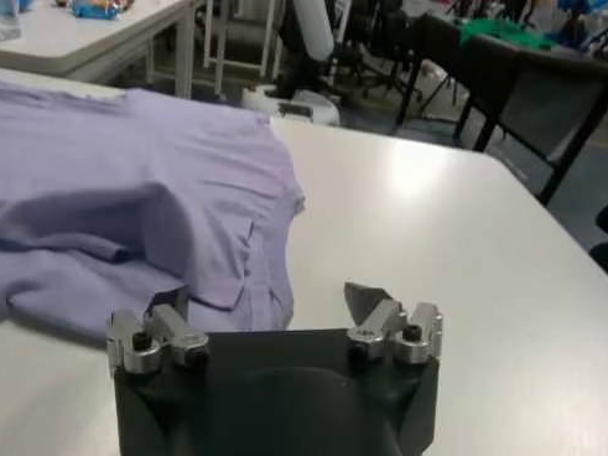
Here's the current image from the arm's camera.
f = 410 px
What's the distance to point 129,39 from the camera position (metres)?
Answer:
0.836 metres
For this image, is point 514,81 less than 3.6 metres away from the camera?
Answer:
yes
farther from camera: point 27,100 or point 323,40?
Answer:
point 323,40
